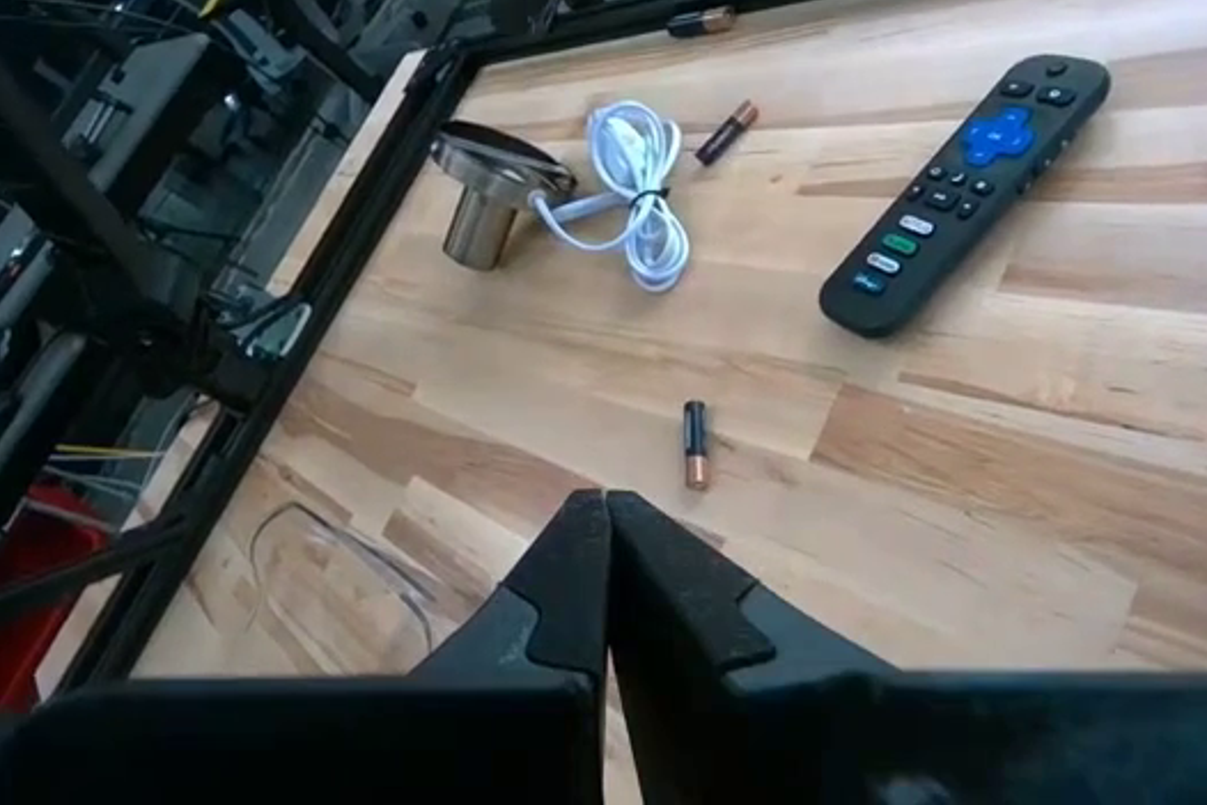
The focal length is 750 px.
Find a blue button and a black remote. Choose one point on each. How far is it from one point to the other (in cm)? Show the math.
Blue button: pixel (866, 280), depth ≈ 31.5 cm
Black remote: pixel (1010, 141), depth ≈ 30.2 cm
Offset in the image plane ≈ 7.7 cm
Depth offset = 31.5 − 30.2 = 1.3 cm
Total distance = √(offset in the image plane² + depth offset²) = √(7.7² + 1.3²) = 7.8 cm
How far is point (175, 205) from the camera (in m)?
3.333
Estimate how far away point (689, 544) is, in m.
0.086
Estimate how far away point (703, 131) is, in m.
0.459
